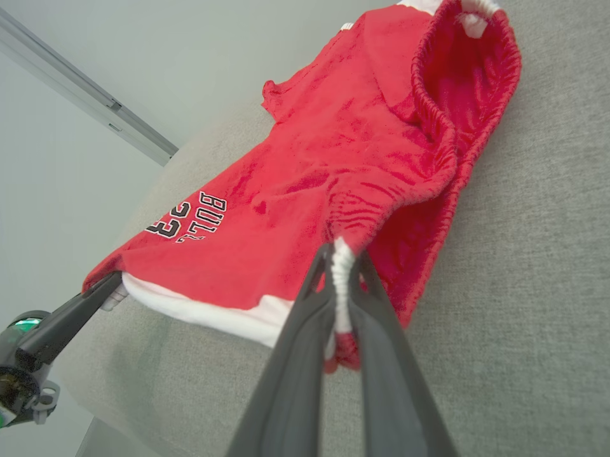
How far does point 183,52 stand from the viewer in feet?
2.79

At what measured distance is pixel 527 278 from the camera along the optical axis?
115mm

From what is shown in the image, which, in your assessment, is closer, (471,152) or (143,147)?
(471,152)

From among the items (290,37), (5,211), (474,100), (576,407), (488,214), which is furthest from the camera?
(5,211)

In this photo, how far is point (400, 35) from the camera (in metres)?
0.23

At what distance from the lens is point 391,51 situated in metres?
0.22

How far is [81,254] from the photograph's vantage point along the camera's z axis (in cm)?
93.7

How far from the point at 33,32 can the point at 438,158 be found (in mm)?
1276

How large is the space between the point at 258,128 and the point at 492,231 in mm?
303

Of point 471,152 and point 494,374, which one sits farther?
point 471,152

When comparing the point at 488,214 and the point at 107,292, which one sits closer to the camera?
the point at 488,214

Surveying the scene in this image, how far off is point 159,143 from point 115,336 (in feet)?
3.16

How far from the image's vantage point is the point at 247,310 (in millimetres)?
167

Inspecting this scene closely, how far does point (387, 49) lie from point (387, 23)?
0.132 feet

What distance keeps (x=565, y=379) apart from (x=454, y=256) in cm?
6.0

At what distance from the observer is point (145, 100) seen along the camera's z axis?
105.2 cm

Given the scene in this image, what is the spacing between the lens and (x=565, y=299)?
0.342ft

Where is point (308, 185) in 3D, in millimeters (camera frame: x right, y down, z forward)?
(2, -27, 201)

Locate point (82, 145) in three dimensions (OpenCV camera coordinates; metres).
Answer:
(-0.665, -0.248, 0.975)

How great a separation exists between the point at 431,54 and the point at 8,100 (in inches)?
44.44

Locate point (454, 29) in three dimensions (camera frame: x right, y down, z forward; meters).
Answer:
(0.079, -0.106, 0.159)

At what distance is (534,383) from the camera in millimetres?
102

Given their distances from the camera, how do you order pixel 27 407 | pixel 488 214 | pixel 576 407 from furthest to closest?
pixel 27 407 → pixel 488 214 → pixel 576 407
